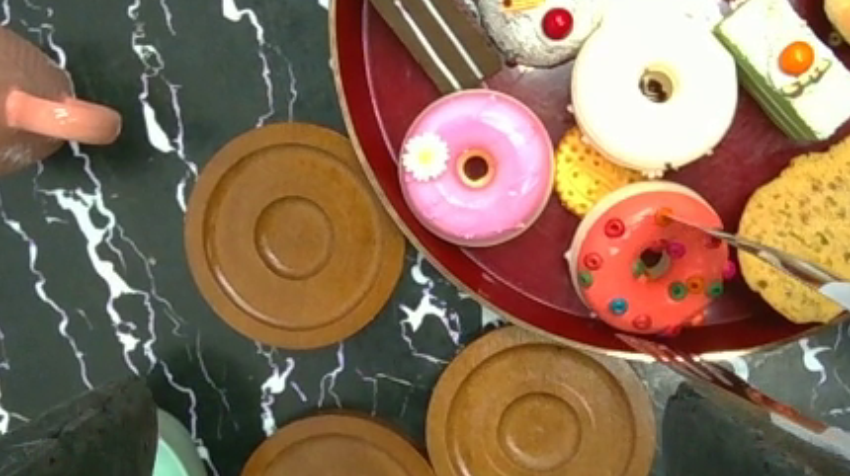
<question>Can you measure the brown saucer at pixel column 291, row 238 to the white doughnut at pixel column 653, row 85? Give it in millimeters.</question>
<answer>181</answer>
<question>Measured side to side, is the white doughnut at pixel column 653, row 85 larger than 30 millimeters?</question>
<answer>Yep.</answer>
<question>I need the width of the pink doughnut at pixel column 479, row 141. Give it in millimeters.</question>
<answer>64</answer>
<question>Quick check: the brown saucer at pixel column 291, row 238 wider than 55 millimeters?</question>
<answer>Yep.</answer>
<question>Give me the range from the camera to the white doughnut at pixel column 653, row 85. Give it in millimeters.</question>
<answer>371</answer>
